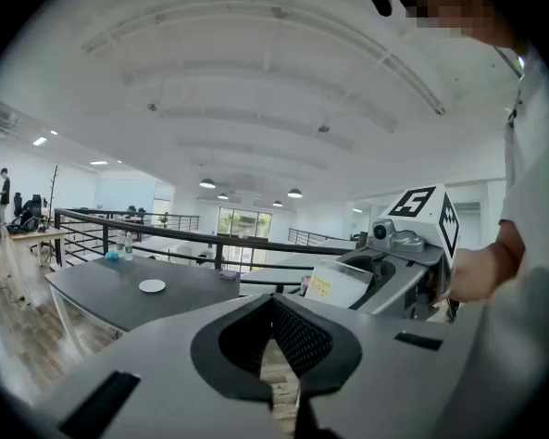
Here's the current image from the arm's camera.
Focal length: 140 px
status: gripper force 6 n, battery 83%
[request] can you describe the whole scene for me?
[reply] it's a bright, open indoor space with a high white ceiling, hanging lights and black railings. a dark grey table holds a small white plate and a few other items, and a black gripper juts out in the foreground. on the right, a person's arm is next to a second device with black and white markers on it.
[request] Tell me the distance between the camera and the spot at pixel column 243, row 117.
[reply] 3.14 metres
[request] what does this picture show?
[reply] a wide-angle view from a gripper over a grey table in a bright white room, with a person holding a marker-covered device on the right.
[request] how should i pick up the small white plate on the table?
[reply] gently, by its rim
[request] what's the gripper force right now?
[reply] the gripper force is 6 n.
